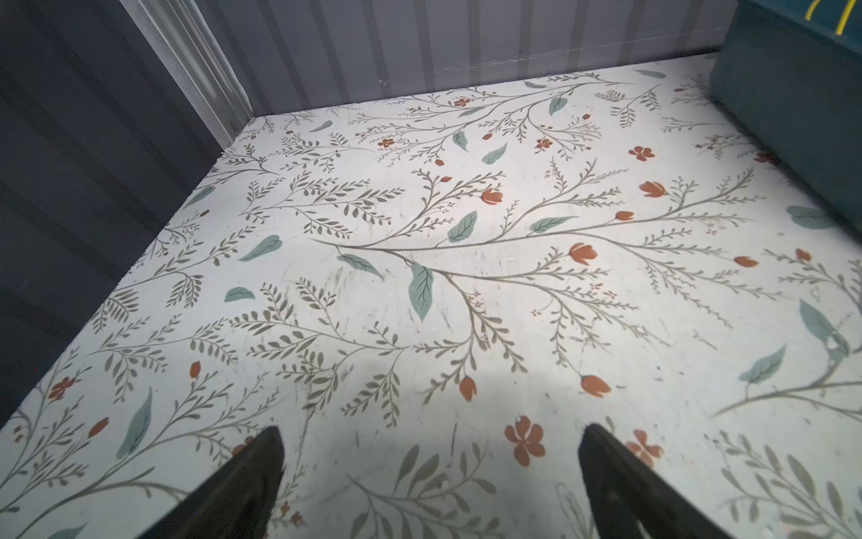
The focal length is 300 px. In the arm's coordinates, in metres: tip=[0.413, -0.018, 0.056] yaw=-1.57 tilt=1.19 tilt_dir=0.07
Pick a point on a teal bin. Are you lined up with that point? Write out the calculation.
Teal bin: at (785, 81)
Where the gripper would land if it went straight down: (445, 472)
Gap right in the image ≈ 0.221 m
Gap up in the image ≈ 0.177 m
Image right, in the arm's axes = (cos(yaw), sin(yaw)) = (cos(-1.57), sin(-1.57)) = (0.001, -1.000)
Image up, in the arm's axes = (-sin(yaw), cos(yaw)) = (1.000, 0.001)
Move = gap right * image right + gap up * image up = 0.221 * (0.001, -1.000) + 0.177 * (1.000, 0.001) = (0.177, -0.221) m
Goal = tip + move = (0.413, -0.018) + (0.177, -0.221) = (0.590, -0.239) m
Distance to move = sqrt(0.177^2 + (-0.221)^2) = 0.283 m
Lined up (within 0.02 m)? 0.283 >= 0.02, so no
